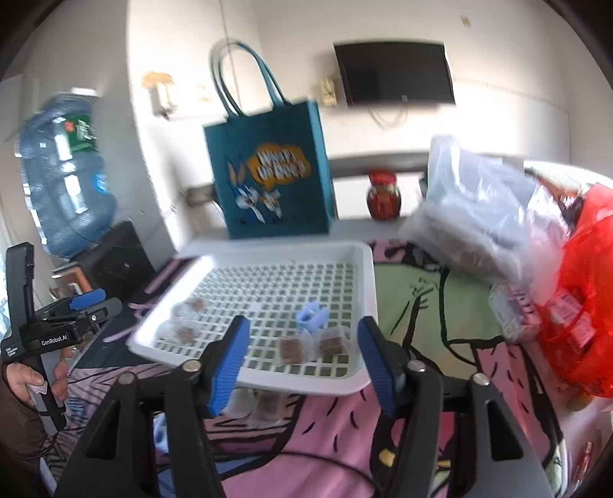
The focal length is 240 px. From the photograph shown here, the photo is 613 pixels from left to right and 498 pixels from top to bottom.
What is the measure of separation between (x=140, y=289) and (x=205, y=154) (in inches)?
20.15

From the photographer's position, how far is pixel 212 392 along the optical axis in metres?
0.07

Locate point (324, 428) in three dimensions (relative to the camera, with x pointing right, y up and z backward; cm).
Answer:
(1.8, -15.0, -16.7)

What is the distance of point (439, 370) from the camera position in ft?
0.61

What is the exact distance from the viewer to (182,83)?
21.09 inches

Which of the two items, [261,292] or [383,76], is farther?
[383,76]

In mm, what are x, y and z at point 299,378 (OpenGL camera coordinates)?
(-4, -103, -183)

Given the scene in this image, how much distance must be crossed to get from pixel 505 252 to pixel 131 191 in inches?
32.47

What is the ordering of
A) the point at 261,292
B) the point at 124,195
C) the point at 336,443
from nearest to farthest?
1. the point at 336,443
2. the point at 261,292
3. the point at 124,195

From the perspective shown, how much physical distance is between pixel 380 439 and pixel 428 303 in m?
0.18

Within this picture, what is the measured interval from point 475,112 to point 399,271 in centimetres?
162.2

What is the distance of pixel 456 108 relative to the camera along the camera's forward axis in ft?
3.59

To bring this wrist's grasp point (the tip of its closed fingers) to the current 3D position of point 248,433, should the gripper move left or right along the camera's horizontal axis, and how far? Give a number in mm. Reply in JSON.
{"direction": "left", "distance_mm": 52}

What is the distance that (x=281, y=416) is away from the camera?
0.18m

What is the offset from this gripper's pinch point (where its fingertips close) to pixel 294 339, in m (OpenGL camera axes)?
(-0.011, -0.046, -0.098)

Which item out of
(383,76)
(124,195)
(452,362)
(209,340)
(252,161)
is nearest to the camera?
(452,362)

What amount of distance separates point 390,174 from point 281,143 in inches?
10.16

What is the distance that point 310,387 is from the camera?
175 mm

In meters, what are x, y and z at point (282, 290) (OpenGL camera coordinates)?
(-0.030, -0.046, -0.340)

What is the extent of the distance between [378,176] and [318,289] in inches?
12.77

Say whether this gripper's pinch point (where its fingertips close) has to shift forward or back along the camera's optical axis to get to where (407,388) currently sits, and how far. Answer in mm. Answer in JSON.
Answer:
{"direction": "back", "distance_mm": 61}

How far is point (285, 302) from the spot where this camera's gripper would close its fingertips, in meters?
0.19

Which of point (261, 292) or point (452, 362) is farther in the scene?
point (261, 292)

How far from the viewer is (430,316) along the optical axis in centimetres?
25.1

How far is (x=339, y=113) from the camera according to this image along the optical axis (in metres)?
1.32

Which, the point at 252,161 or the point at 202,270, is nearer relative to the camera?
the point at 202,270

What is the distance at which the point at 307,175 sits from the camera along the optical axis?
1.524ft
